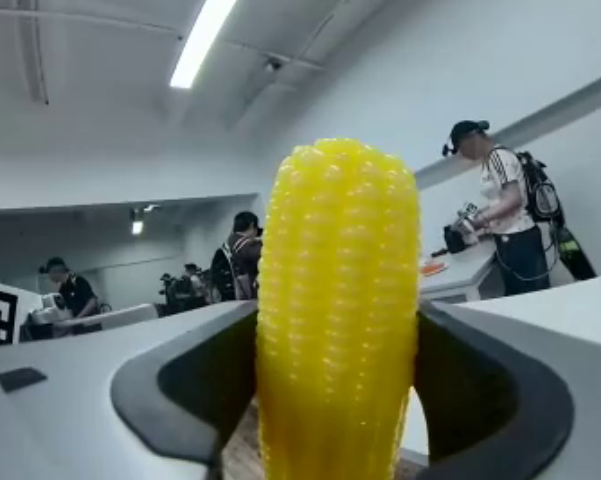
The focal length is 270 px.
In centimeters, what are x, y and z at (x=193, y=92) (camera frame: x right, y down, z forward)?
(-138.5, -174.2, 296.4)

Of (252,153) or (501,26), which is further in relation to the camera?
(252,153)

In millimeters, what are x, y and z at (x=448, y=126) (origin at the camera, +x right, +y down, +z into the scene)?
(1179, -860, 1822)

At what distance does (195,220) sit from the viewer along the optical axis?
6.49 meters

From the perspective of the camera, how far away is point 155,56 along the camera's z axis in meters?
2.34

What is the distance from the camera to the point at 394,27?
1.88m

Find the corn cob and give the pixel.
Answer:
(335,365)

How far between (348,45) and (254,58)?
1.08m

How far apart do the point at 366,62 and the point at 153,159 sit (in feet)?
9.04

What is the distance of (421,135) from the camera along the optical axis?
2.02 m

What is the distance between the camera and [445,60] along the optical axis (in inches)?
65.10

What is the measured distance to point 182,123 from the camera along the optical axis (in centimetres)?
332.8

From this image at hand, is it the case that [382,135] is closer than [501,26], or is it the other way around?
[501,26]

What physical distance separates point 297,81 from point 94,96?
2.54 metres

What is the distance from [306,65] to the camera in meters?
2.50

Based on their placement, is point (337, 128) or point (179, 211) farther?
point (179, 211)

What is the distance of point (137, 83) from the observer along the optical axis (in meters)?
2.67

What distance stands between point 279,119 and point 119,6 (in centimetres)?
229.0
